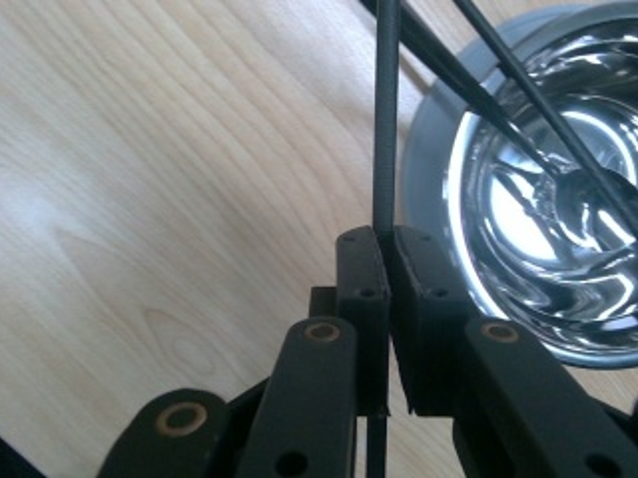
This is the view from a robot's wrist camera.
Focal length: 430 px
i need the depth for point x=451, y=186 0.154 metres from the camera.
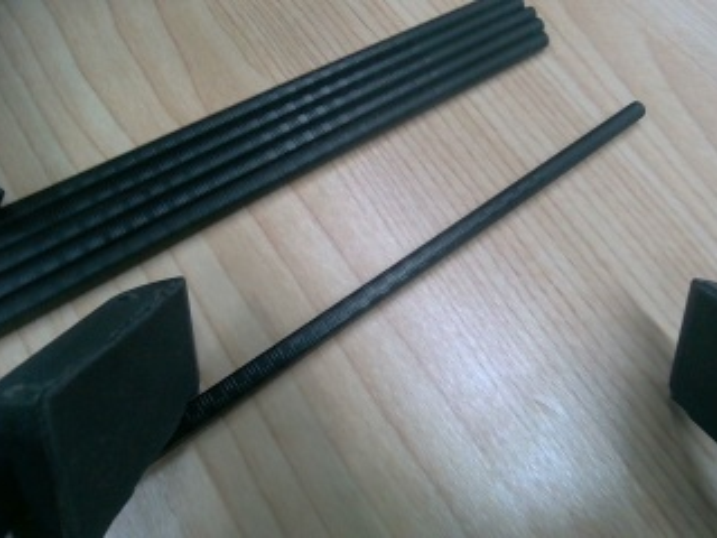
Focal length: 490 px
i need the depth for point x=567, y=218 0.107 metres from the camera.
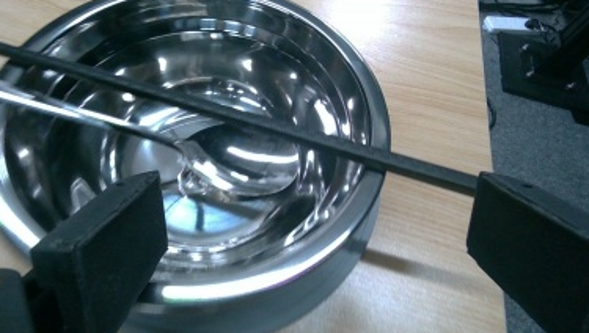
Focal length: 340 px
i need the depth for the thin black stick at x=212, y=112 0.105 metres from the camera.
